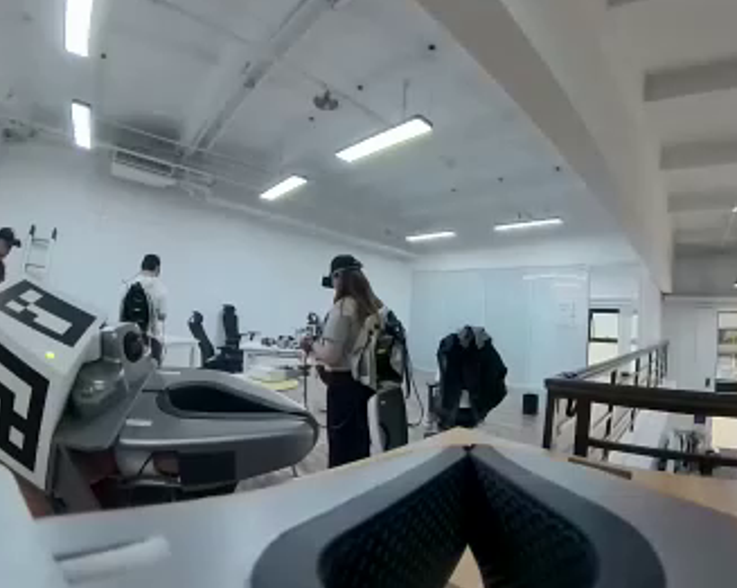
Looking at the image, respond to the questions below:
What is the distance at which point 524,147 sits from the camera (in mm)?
3169

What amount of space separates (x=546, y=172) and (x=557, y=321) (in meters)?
2.029

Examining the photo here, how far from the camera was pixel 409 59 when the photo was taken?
230.6 cm

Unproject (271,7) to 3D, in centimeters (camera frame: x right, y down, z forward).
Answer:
(-72.0, -173.8, 185.5)

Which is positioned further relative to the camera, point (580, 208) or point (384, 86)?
point (580, 208)

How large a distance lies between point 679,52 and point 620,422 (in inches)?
108.46

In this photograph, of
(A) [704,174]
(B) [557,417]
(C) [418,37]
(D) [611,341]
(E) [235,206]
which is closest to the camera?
(B) [557,417]

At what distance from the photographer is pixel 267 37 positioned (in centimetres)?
210.9

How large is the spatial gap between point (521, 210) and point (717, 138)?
2.794m

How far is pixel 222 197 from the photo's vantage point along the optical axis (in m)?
4.565

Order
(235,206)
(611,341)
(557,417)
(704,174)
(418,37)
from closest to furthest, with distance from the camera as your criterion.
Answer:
1. (557,417)
2. (418,37)
3. (704,174)
4. (611,341)
5. (235,206)

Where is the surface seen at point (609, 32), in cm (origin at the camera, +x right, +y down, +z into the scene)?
(142.2, -176.9, 152.5)

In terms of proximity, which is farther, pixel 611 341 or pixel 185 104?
pixel 611 341

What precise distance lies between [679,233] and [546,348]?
113.21 inches

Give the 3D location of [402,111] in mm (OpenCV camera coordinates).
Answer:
(239, -1705, 3016)

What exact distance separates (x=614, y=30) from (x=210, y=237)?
4932mm

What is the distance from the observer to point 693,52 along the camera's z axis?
4.407 ft

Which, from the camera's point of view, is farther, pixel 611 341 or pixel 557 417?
pixel 611 341

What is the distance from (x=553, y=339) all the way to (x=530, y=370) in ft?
1.831

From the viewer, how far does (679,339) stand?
3.977 m

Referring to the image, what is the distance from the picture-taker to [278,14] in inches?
74.68

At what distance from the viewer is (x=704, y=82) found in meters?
1.466

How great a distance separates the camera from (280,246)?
5278mm
